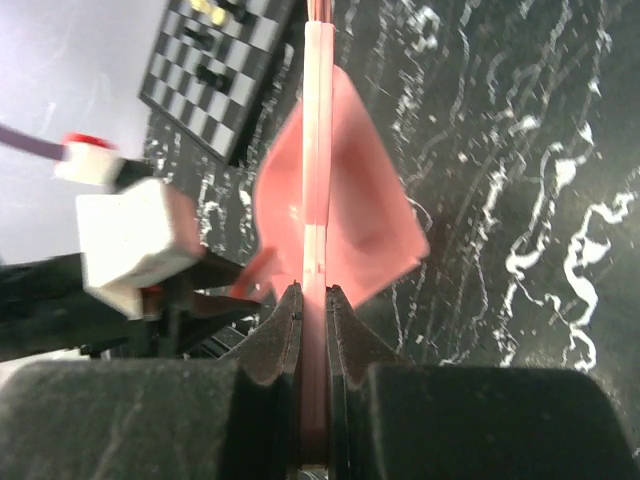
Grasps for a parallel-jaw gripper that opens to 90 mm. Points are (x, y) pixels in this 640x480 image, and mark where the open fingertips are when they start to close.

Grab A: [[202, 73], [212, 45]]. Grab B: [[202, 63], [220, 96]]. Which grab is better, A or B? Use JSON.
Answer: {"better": "B", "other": "finger_hits_object"}

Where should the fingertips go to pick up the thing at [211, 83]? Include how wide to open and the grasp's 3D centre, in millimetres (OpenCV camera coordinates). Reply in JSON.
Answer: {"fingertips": [[207, 91], [217, 63]], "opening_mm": 40, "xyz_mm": [-151, -232, 544]}

